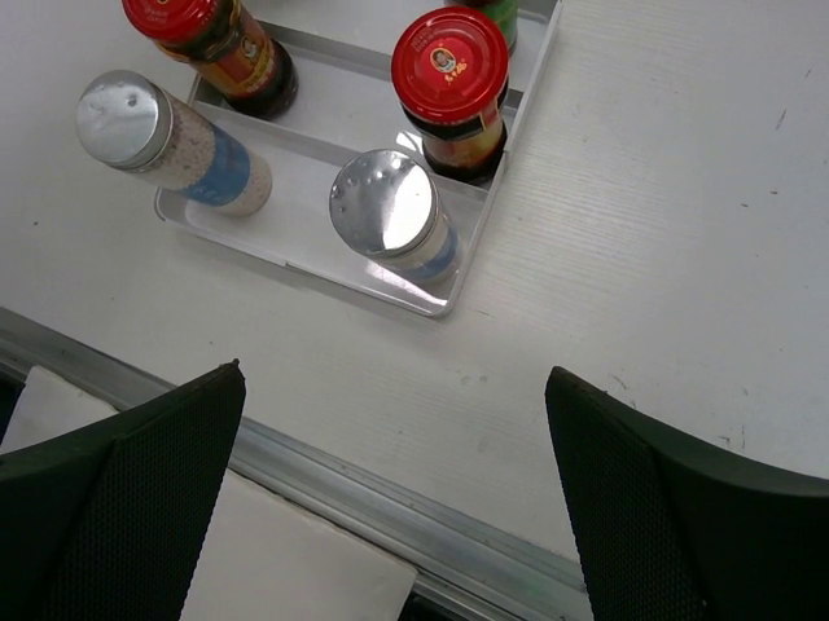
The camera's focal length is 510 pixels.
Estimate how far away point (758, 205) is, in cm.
37.5
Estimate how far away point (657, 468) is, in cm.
8.1
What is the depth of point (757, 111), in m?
0.38
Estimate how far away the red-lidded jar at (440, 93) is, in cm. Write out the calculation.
True size ≈ 6.1 cm
Edges: (397, 92), (506, 96)
Size in pixels = √((506 - 397)² + (96 - 92)²) = 109 px
Distance from the camera = focal length · true size / size in pixels = 510 · 6.1 / 109 = 28.5 cm
